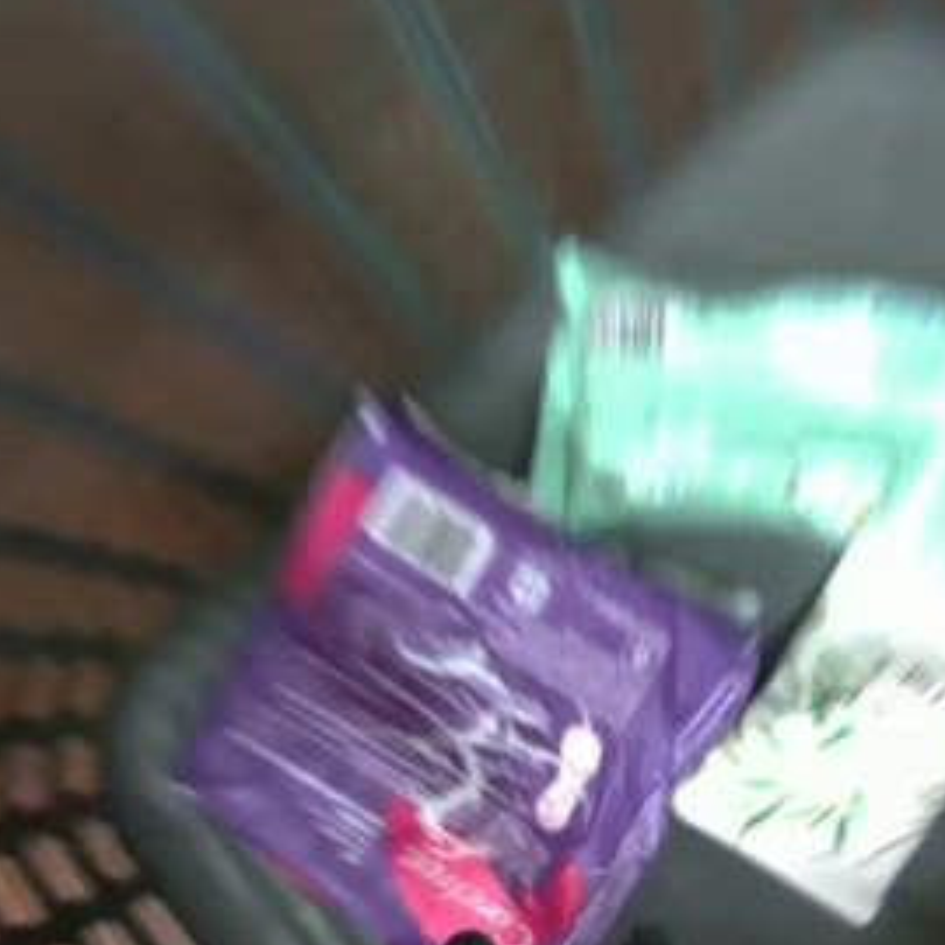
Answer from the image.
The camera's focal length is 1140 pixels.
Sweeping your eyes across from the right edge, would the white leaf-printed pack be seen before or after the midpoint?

Before.

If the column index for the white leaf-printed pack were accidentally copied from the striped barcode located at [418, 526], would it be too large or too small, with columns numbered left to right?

Too small.

